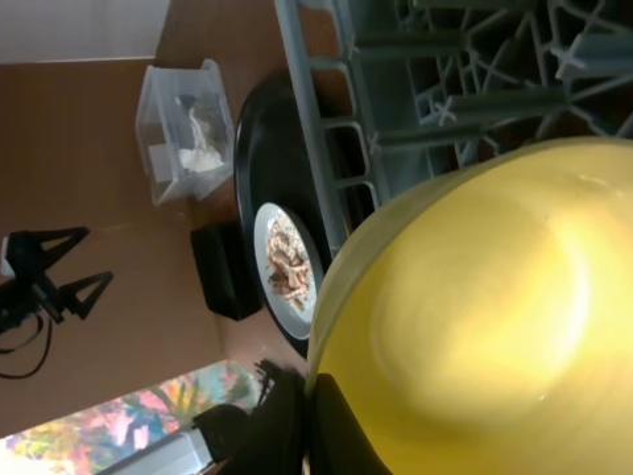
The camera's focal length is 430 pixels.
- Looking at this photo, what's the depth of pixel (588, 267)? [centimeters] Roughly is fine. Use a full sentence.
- The range from the camera to pixel (588, 267) is 14 centimetres.
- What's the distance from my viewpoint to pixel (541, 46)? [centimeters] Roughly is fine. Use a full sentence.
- Looking through the camera, pixel (541, 46) is about 21 centimetres away.
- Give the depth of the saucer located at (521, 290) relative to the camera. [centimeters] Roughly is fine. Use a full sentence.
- In this image, the depth of the saucer located at (521, 290) is roughly 15 centimetres.
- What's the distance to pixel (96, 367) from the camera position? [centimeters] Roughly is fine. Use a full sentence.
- The camera is separated from pixel (96, 367) by 99 centimetres.
